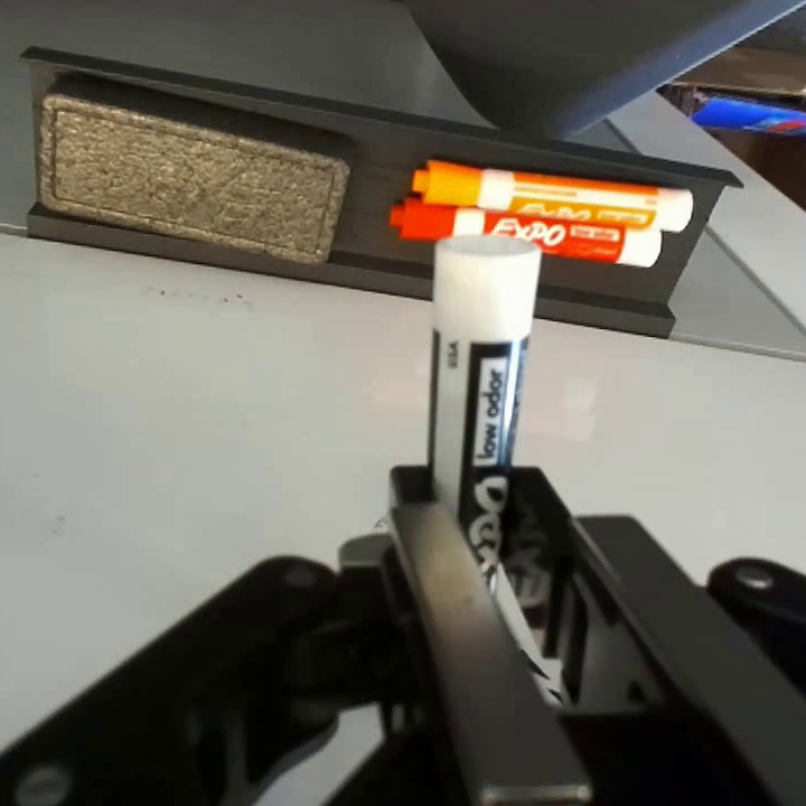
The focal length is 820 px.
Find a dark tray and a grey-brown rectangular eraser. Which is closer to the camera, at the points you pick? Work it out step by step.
Dark tray: pixel (599, 294), depth ≈ 39.8 cm
Grey-brown rectangular eraser: pixel (161, 163), depth ≈ 34.2 cm
Depths: 34.2 < 39.8
Closer: grey-brown rectangular eraser
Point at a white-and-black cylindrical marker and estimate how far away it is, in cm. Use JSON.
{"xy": [484, 264], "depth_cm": 13.1}
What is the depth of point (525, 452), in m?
0.304
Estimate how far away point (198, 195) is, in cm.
35.0
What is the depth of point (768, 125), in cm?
101.5
